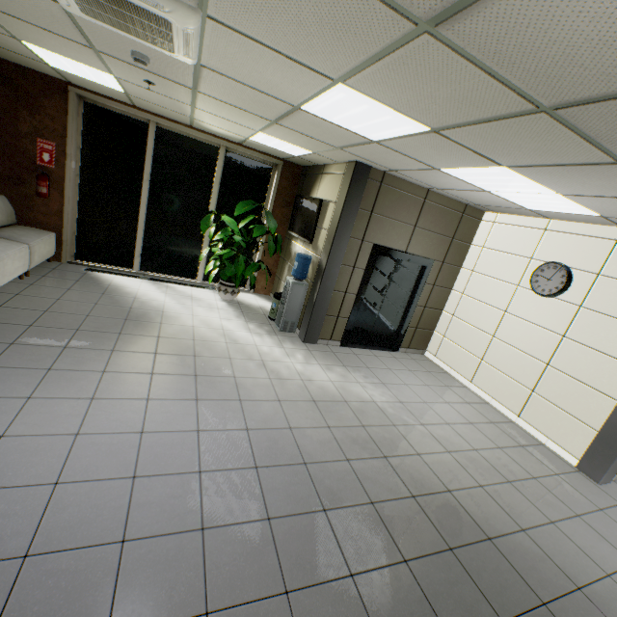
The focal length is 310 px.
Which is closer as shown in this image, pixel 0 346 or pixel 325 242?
pixel 0 346

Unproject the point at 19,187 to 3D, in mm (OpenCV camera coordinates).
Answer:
(-5356, -2244, 5723)

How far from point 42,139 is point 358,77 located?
6.34m

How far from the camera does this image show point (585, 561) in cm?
289

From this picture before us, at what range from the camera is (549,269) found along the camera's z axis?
4992 millimetres

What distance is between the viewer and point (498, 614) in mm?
2236

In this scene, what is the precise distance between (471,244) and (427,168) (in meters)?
2.97

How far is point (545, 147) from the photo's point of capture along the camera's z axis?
8.06 feet

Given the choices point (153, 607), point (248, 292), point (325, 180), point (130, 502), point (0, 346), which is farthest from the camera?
point (248, 292)

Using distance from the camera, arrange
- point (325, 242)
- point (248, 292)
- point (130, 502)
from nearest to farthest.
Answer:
point (130, 502) < point (325, 242) < point (248, 292)

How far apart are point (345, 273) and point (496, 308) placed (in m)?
2.91

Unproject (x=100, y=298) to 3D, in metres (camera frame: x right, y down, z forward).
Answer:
(-3.57, -0.17, 5.30)

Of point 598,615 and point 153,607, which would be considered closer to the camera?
point 153,607

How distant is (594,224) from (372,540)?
207 inches

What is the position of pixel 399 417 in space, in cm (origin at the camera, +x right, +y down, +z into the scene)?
(128, 154, 434)

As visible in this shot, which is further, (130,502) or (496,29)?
(130,502)

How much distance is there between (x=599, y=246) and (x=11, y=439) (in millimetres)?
7197

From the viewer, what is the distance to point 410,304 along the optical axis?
21.3ft

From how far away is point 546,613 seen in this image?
7.66ft

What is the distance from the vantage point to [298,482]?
2840 millimetres

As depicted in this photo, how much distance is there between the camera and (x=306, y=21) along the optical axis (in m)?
1.73

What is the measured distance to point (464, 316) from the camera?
6371mm

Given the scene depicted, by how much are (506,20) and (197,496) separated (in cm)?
342
